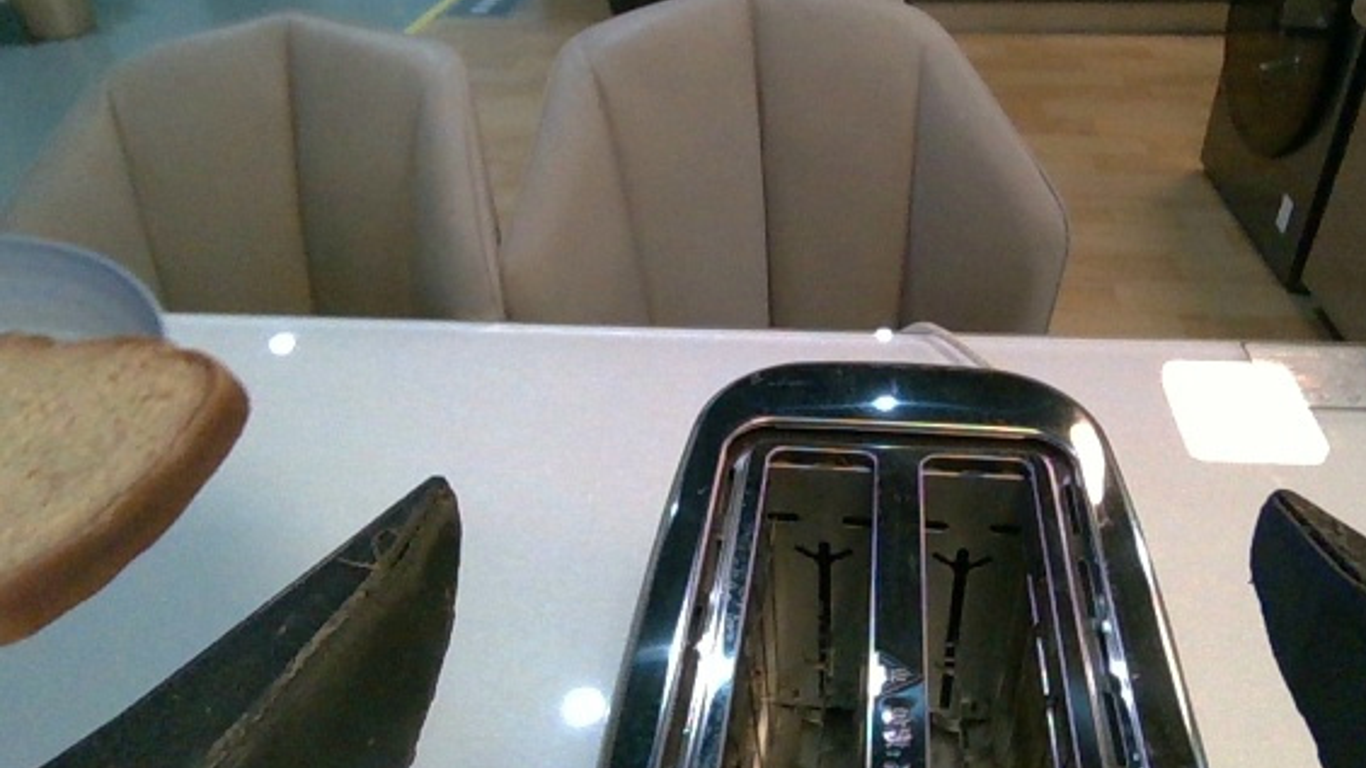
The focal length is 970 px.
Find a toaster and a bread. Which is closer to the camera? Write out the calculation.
Toaster: at (907, 631), depth ≈ 27.5 cm
Bread: at (85, 449), depth ≈ 23.7 cm
Depths: 23.7 < 27.5
Answer: bread
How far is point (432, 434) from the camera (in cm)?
64.3
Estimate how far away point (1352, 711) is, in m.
0.084
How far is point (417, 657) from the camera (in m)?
0.089
